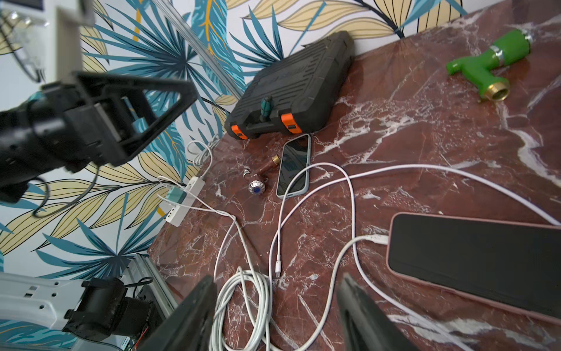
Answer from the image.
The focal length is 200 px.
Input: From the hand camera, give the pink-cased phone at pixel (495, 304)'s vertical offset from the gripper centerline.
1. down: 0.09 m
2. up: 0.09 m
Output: 1
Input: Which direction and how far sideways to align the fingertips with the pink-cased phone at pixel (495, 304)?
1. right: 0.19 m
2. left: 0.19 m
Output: 1
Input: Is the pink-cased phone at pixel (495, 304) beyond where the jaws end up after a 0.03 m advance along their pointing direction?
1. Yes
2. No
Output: 1
